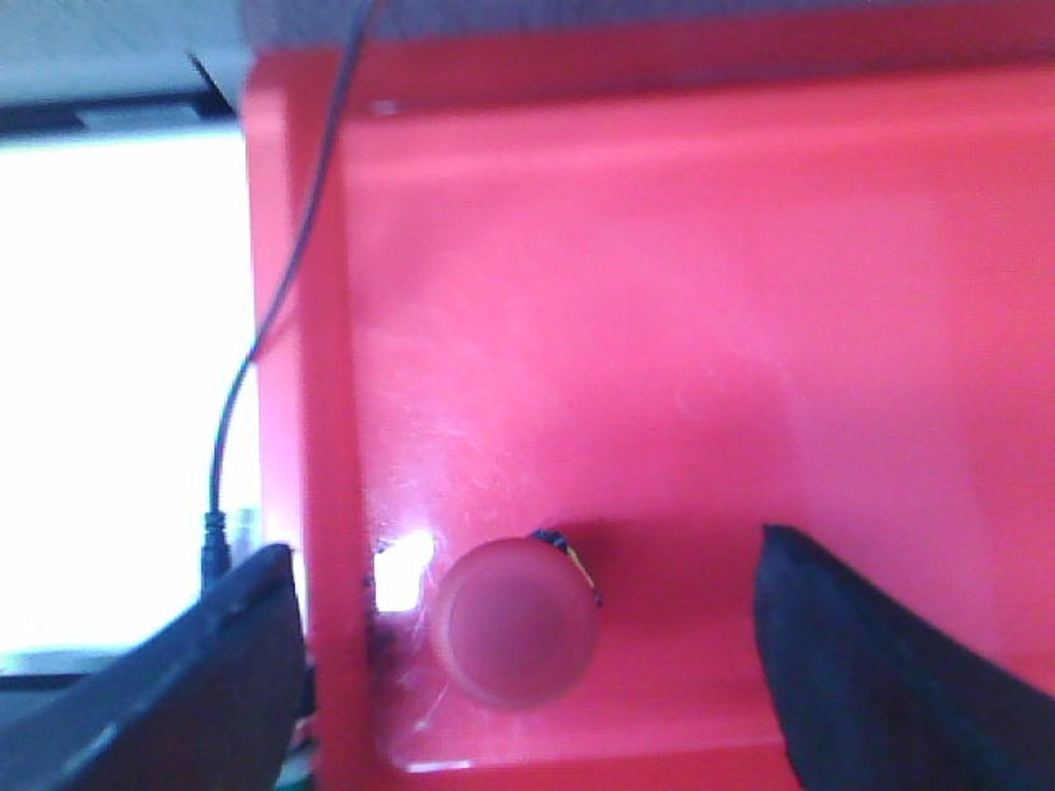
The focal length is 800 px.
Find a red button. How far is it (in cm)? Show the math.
Position in the image: (515, 620)
Edge pixels: (475, 549), (562, 695)
Apparent size = sqrt((562 - 475)^2 + (695 - 549)^2) = 170 px
Actual size: about 3.7 cm
Depth = focal length * actual size / apparent size = 800 * 3.7 / 170 = 17.4 cm
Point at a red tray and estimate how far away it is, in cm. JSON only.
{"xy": [694, 328], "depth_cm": 27.1}
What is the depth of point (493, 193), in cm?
27.8
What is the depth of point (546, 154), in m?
0.279
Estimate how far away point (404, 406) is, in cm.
26.8
